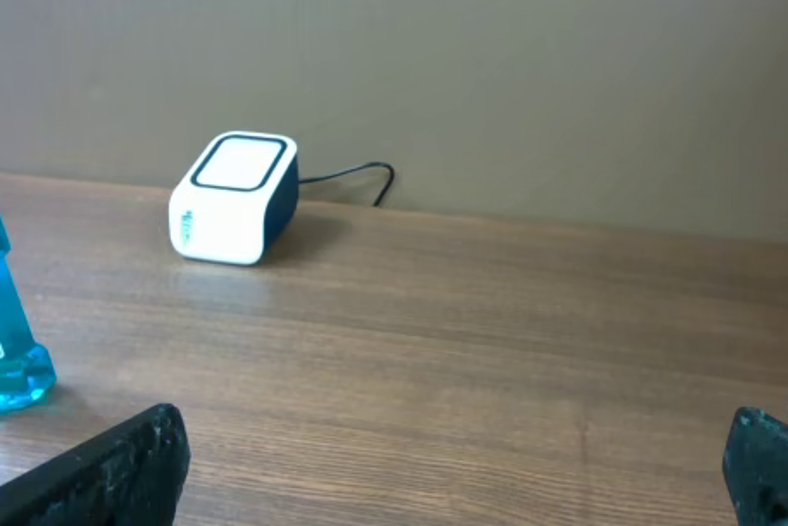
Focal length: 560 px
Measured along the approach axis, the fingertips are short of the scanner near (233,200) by 0.383 meters.
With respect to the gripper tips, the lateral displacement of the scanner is 0.199 meters to the left.
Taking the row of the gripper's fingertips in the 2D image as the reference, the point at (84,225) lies above it.
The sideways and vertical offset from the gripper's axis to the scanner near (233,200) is 0.199 meters to the left and 0.111 meters down.
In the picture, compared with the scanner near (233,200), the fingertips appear lower.
